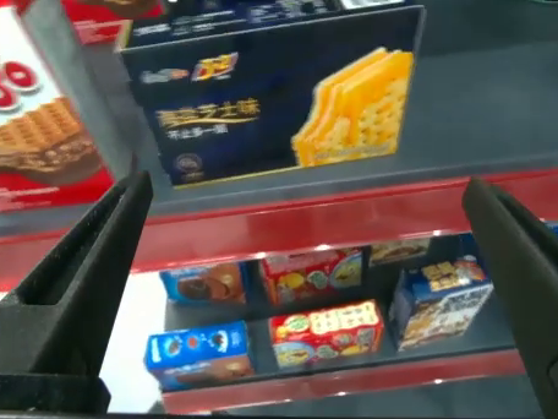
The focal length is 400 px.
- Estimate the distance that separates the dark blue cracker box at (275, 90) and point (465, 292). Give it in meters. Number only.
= 0.364
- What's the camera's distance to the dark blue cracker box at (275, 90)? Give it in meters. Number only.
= 0.224
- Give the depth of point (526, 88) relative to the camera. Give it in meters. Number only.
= 0.306
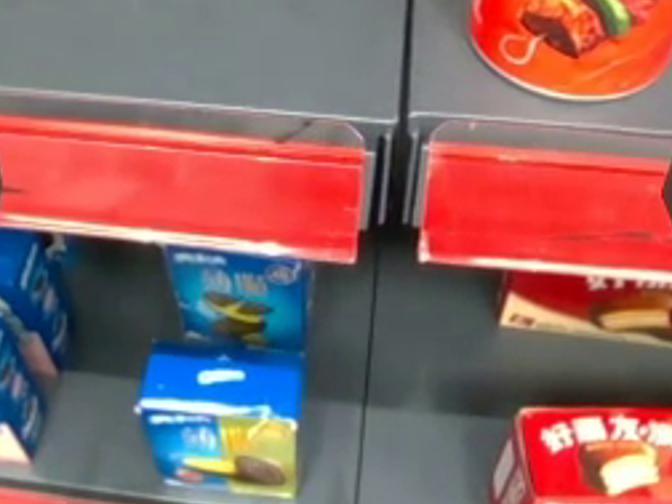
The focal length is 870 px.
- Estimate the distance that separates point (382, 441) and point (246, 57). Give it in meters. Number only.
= 0.371
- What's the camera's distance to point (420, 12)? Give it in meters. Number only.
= 0.297
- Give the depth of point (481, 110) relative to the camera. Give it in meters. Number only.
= 0.271
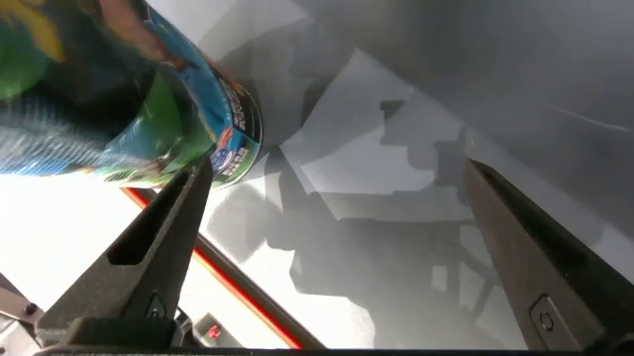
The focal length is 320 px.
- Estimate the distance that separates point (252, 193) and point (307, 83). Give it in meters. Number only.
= 0.074
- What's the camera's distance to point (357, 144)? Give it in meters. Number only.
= 0.187
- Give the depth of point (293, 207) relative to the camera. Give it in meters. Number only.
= 0.186
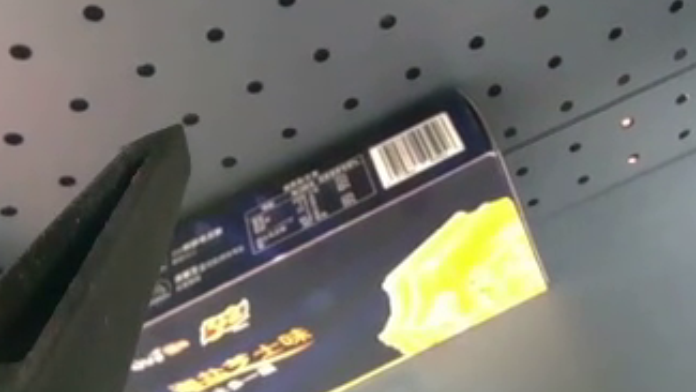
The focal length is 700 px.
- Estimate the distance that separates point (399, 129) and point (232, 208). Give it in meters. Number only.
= 0.067
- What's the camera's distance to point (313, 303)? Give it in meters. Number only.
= 0.262
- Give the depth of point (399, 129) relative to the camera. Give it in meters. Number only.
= 0.250
